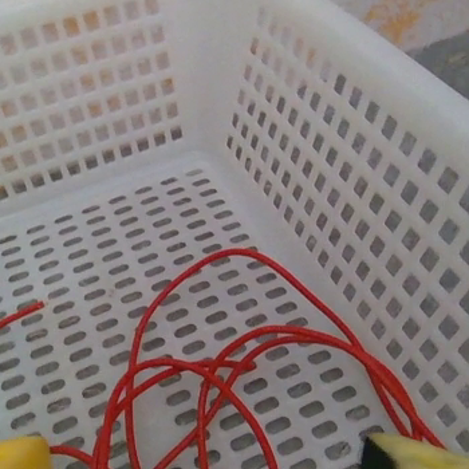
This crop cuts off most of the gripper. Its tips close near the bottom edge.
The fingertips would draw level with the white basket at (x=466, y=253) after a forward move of 3.6 in.
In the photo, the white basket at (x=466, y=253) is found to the right of the gripper.
